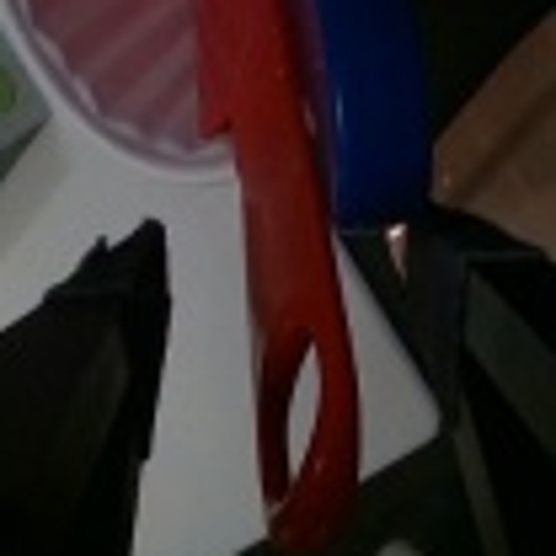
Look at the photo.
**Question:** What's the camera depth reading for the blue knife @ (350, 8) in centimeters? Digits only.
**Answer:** 12.0

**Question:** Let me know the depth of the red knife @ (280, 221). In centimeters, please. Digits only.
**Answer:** 13.8

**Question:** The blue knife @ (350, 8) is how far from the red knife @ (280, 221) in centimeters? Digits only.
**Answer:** 3.1

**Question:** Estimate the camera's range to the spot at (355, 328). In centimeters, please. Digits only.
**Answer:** 32.3

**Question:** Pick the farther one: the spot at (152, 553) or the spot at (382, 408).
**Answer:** spot at (152, 553)

